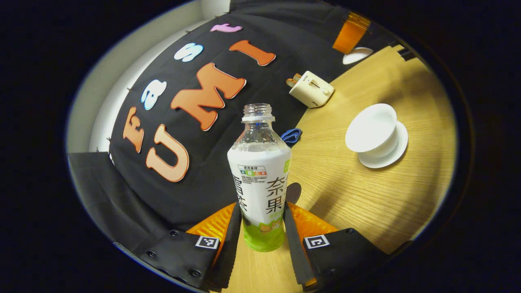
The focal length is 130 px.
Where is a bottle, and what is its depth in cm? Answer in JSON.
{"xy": [259, 153], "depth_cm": 8.9}
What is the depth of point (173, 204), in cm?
58.6
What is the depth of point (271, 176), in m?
0.093
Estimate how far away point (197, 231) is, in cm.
7.8
